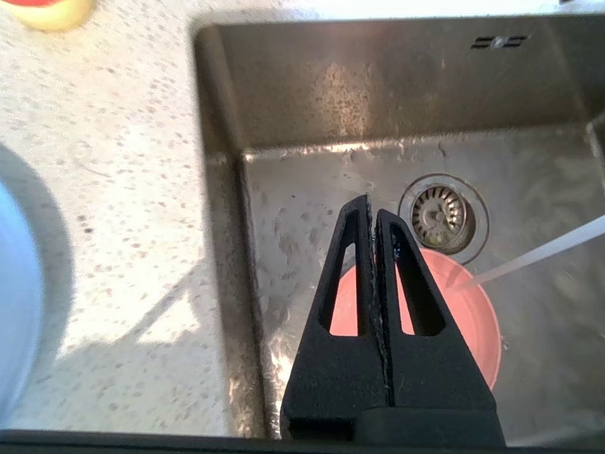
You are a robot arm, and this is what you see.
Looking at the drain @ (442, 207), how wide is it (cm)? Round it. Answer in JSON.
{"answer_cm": 11}
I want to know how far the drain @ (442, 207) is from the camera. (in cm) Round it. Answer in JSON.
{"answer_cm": 51}
